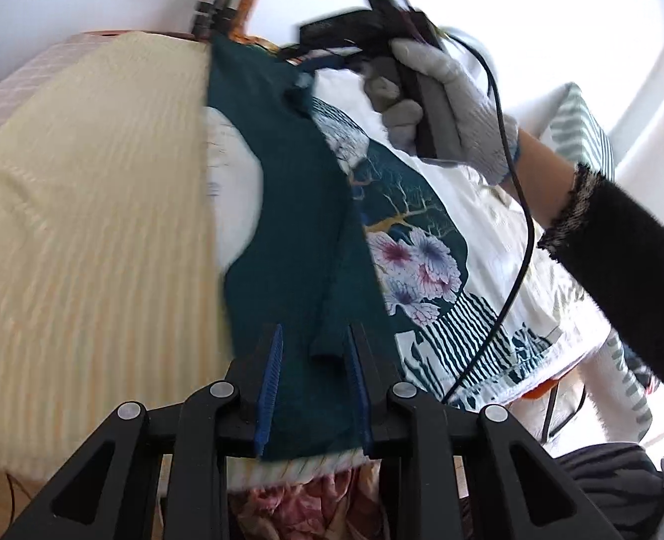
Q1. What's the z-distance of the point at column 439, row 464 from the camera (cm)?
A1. 5.3 centimetres

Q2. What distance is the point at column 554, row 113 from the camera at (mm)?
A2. 757 millimetres

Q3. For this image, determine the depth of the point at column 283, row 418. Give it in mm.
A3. 127 millimetres

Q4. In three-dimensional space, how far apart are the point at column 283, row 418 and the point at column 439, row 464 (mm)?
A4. 90 millimetres

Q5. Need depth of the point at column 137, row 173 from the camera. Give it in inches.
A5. 6.6 inches

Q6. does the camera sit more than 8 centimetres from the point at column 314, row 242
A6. yes

